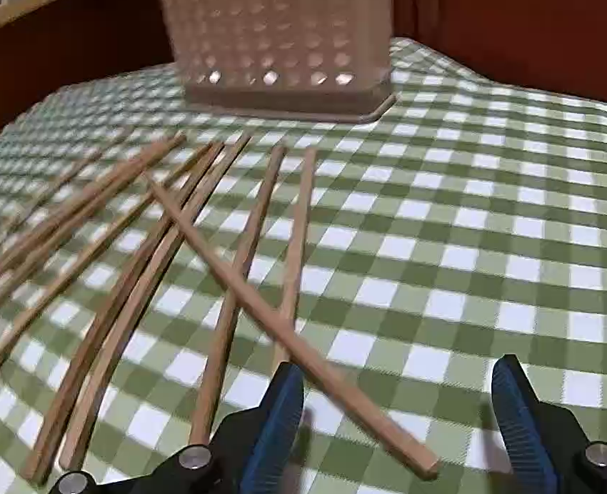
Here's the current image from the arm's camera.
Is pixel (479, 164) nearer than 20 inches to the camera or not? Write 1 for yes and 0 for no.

1

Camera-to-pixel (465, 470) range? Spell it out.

Four inches

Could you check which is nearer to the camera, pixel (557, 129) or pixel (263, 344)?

Pixel (263, 344)

